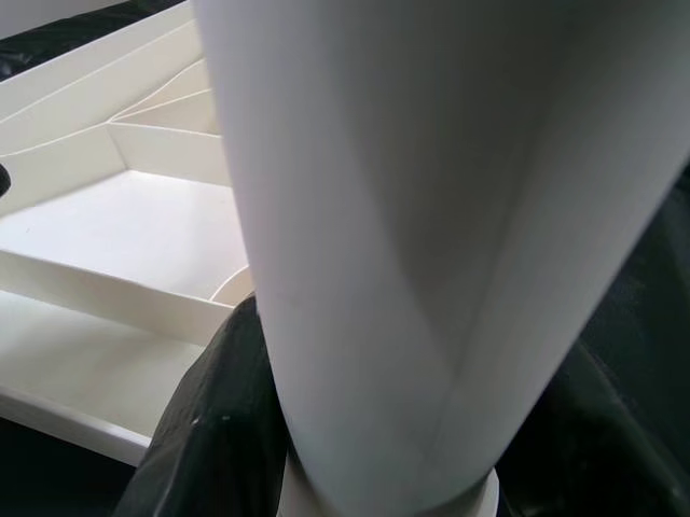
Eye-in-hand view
how much farther the spot at (629, 303) is than the spot at (554, 114): 0.161 meters
the leg at (431, 215) vs the spot at (111, 141) farther: The spot at (111, 141)
closest between the spot at (77, 270) and the spot at (179, 418): The spot at (179, 418)
